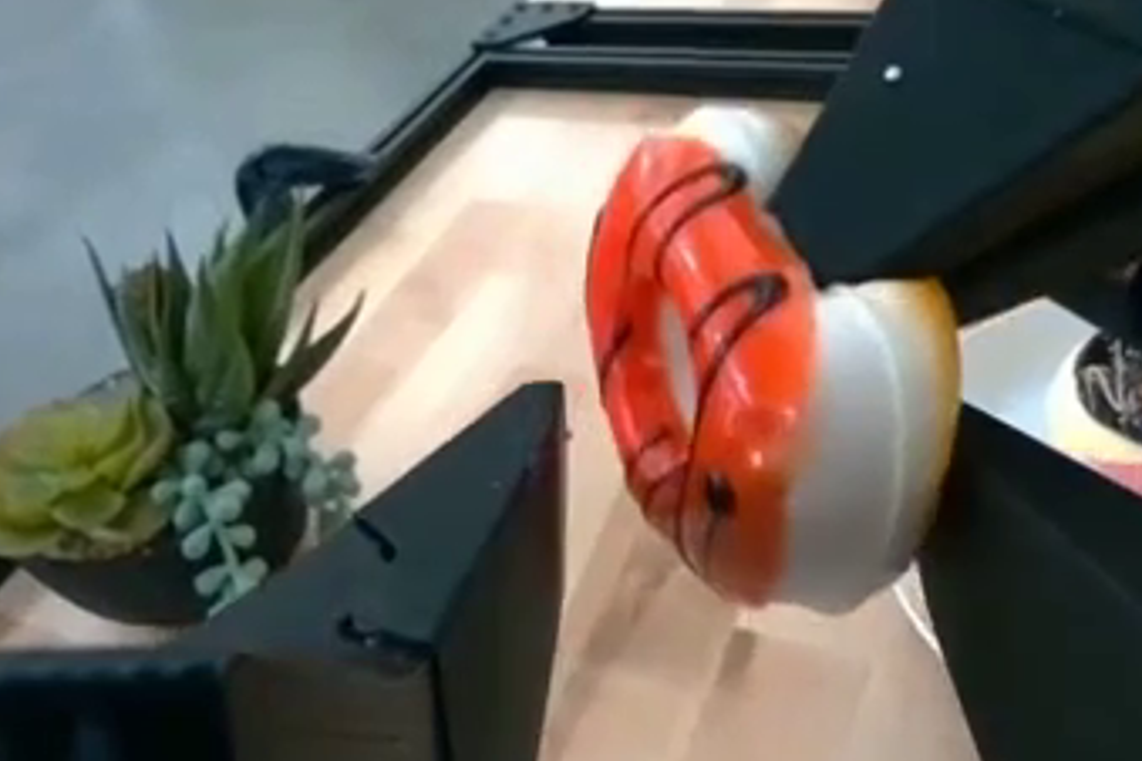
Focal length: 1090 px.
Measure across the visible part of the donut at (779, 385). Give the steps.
Real span ≈ 4.3 cm
Edges: (604, 204), (918, 539)
Apparent span = √((918 - 604)² + (539 - 204)²) = 459 px
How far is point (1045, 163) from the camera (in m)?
0.096
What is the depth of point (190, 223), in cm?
222.1
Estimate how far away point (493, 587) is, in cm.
7.3
